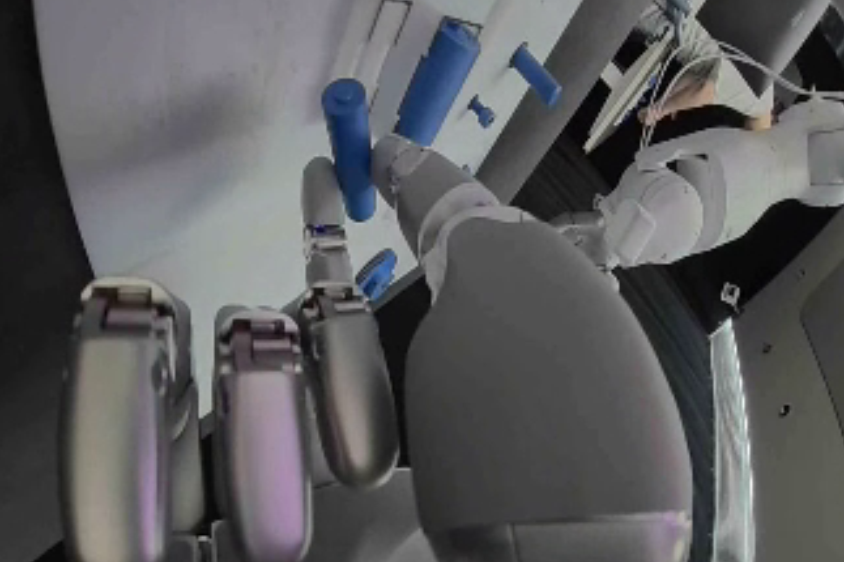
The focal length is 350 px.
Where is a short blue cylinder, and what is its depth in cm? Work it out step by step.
Location: (437, 82)
Opposite edges: (415, 71), (459, 94)
Apparent size = √((459 − 415)² + (94 − 71)²) = 50 px
Physical size ≈ 2.5 cm
Depth = focal length × physical size ÷ apparent size = 350 × 2.5 ÷ 50 = 17.5 cm
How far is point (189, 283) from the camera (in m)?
0.168
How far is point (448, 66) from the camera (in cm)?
15.6
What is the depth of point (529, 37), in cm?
25.5
